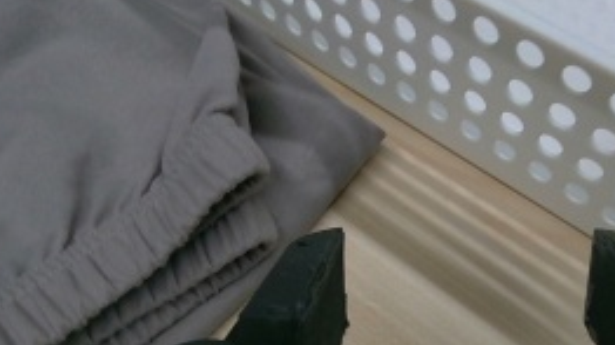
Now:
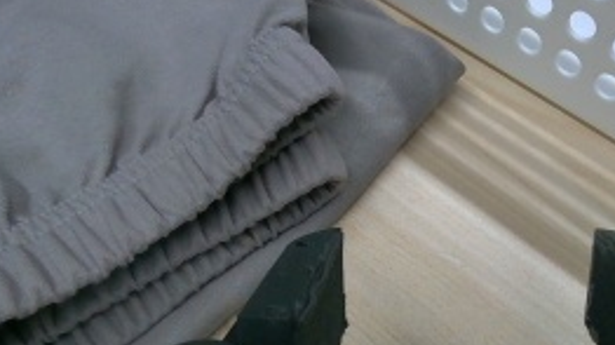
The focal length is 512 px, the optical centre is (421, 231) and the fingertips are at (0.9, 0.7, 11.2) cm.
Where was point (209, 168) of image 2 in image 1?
[152, 240]
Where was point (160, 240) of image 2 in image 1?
[111, 304]
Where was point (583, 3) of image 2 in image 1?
[471, 85]
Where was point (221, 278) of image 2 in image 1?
[169, 331]
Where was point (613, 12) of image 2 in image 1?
[496, 94]
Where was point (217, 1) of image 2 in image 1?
[168, 80]
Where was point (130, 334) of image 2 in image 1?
out of view
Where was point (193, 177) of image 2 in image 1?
[139, 248]
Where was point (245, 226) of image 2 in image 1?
[188, 286]
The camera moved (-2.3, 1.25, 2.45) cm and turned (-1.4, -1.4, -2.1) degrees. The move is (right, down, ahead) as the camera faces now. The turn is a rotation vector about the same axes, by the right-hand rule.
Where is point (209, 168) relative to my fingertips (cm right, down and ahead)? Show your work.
In image 1: (152, 240)
Lens distortion: small
Without the rotation = (152, 240) rotated by (1.4, 1.4, 2.1) degrees = (168, 218)
Parallax in y = 218 − 168 = 50 px
Pixels from centre = 218 − 231 = -13 px
Depth = (focal length × move down − pixels from centre × move ahead) / parallax = (512 × 1.25 − (-13) × 2.45) / 50 = (640 − (-31.85)) / 50 = 671.85 / 50 = 13.4 cm
Right of the camera = (x − centre x) × depth / focal length = (209 − 421) × 13.4 / 512 = -5.5 cm
Down from the camera = (y − centre y) × depth / focal length = (168 − 231) × 13.4 / 512 = -1.6 cm
Offset = (right, down, depth) − fingertips = (-5.5, -1.6, 13.4) − (0.9, 0.7, 11.2) = (-6.4, -2.3, 2.2) cm
If I closed now, would that point be between the fingertips? no
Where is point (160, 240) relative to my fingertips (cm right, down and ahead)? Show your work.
In image 1: (111, 304)
Lens distortion: small
Without the rotation = (111, 304) rotated by (1.4, 1.4, 2.1) degrees = (127, 279)
Parallax in y = 279 − 240 = 39 px
Pixels from centre = 279 − 231 = 48 px
Depth = (focal length × move down − pixels from centre × move ahead) / parallax = (512 × 1.25 − 48 × 2.45) / 39 = (640 − 117.6) / 39 = 522.4 / 39 = 13.4 cm
Right of the camera = (x − centre x) × depth / focal length = (160 − 421) × 13.4 / 512 = -6.8 cm
Down from the camera = (y − centre y) × depth / focal length = (240 − 231) × 13.4 / 512 = 0.2 cm
Offset = (right, down, depth) − fingertips = (-6.8, 0.2, 13.4) − (0.9, 0.7, 11.2) = (-7.7, -0.5, 2.2) cm
If I closed now, would that point be between the fingertips? no
